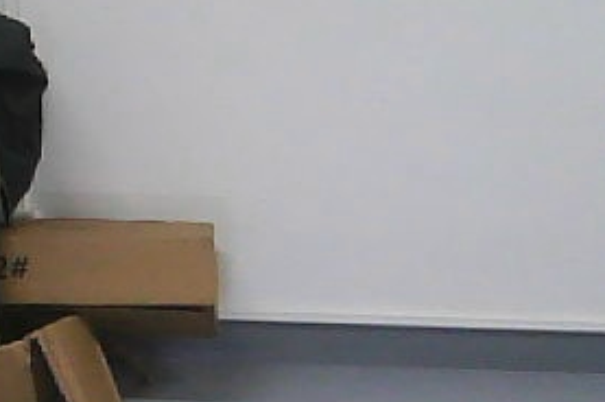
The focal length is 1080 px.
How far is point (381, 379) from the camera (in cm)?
241.0
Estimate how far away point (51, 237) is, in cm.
221.7
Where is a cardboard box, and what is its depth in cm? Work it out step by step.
Location: (138, 278)
Opposite edges: (102, 331), (106, 222)
Apparent span = sqrt((106 - 102)^2 + (331 - 222)^2) = 109 px
Physical span: about 23.6 cm
Depth = focal length * physical span / apparent span = 1080 * 23.6 / 109 = 233.8 cm
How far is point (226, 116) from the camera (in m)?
2.32
